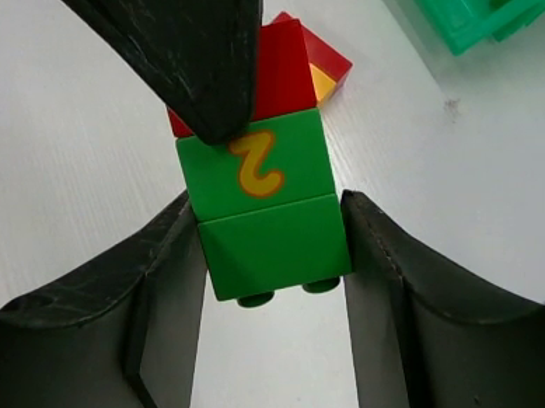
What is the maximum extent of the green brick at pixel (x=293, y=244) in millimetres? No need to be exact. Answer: It's about 31 mm long.
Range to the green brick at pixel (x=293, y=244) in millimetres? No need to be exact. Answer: Somewhere near 123 mm.
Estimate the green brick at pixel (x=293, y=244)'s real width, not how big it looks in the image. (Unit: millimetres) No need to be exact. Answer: Somewhere near 18 mm.
